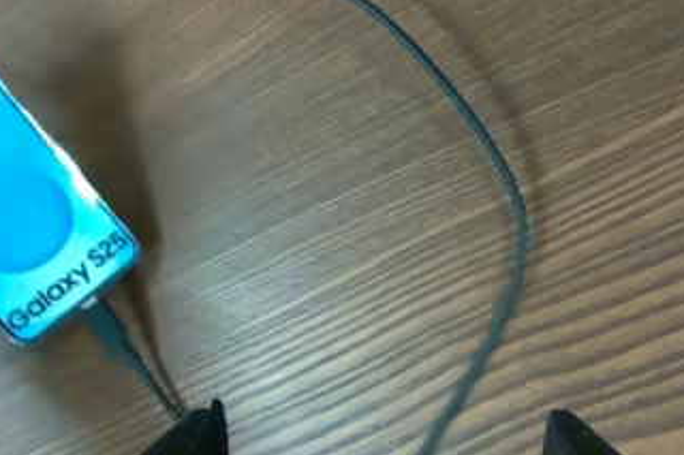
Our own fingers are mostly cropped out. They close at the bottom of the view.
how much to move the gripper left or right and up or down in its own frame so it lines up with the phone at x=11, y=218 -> Move the gripper 171 millimetres to the left and 72 millimetres down.
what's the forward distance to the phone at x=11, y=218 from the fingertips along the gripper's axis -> About 208 millimetres, forward only.
